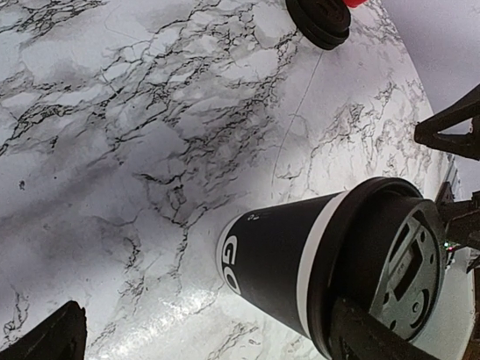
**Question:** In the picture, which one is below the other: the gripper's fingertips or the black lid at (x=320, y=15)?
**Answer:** the gripper's fingertips

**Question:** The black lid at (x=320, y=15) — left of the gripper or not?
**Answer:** no

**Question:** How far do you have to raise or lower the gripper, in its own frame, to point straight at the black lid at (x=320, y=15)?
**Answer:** up 0.120 meters

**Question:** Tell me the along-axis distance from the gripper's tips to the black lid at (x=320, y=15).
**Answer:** 0.258 meters

